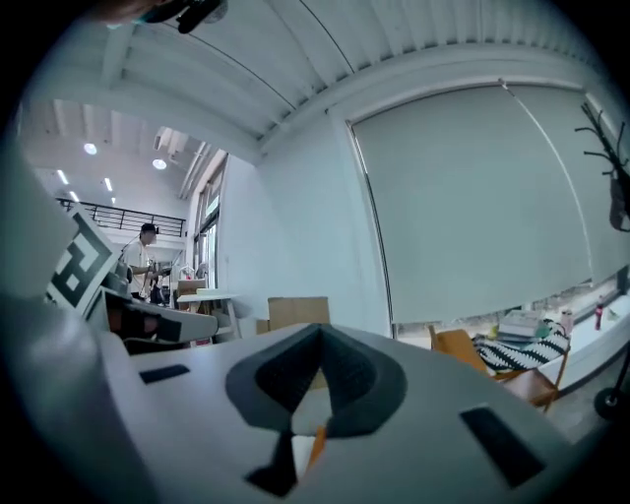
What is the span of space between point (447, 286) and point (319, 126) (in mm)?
1709

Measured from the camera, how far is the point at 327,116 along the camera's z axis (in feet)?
3.781

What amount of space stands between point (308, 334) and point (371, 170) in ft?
4.234

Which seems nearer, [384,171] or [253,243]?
[384,171]

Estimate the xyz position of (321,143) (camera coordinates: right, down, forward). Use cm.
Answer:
(-0.6, -97.6, 115.6)

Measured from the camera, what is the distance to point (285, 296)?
120.7 centimetres

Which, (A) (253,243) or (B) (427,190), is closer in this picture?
(B) (427,190)

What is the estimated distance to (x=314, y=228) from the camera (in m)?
1.106

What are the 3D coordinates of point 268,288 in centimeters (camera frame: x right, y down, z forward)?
(-51.1, 35.0, 134.4)

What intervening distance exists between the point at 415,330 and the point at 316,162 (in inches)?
60.75

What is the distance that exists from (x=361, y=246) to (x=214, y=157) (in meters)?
5.679

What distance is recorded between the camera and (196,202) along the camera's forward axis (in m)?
4.652

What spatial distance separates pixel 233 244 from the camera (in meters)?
1.837

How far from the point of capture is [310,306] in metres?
1.040

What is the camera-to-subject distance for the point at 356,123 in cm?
117.3

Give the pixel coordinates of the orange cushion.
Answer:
[317,445]

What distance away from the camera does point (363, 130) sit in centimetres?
113.5

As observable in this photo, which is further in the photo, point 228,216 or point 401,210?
point 228,216
